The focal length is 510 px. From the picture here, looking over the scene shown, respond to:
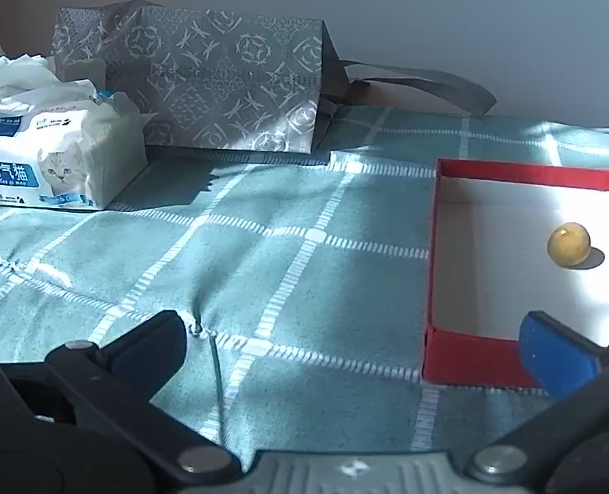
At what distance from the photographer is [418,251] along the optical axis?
32.2 cm

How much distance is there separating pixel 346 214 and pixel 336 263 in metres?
0.059

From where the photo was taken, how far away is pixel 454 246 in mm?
314

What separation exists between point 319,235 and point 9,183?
26.7 centimetres

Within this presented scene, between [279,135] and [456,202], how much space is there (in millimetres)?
163

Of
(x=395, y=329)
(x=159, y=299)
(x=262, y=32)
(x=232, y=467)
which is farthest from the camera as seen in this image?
(x=262, y=32)

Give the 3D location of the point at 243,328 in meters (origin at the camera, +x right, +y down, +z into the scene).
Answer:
(-0.033, 0.044, 0.267)

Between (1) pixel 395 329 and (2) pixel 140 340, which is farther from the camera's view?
(1) pixel 395 329

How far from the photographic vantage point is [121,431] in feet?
0.237

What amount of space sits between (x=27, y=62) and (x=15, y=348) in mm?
216

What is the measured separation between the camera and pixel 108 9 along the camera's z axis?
1.434 feet

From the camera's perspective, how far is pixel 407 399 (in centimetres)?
22.2

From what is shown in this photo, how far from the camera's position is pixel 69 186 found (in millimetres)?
366

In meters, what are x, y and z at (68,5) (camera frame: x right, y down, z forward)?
(-0.442, -0.422, 0.769)

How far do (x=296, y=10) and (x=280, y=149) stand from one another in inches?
14.07

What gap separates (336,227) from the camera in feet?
1.140

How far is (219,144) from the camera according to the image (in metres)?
0.433

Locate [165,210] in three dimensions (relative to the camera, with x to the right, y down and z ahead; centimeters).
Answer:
(-10.7, -2.6, 37.7)

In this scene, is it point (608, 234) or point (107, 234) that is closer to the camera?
point (608, 234)

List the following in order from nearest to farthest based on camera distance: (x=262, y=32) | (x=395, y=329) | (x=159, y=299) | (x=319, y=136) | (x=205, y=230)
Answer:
1. (x=395, y=329)
2. (x=159, y=299)
3. (x=205, y=230)
4. (x=262, y=32)
5. (x=319, y=136)

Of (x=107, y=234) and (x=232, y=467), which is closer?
(x=232, y=467)

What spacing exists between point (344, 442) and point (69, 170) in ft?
0.933

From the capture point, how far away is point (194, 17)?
40.6 cm
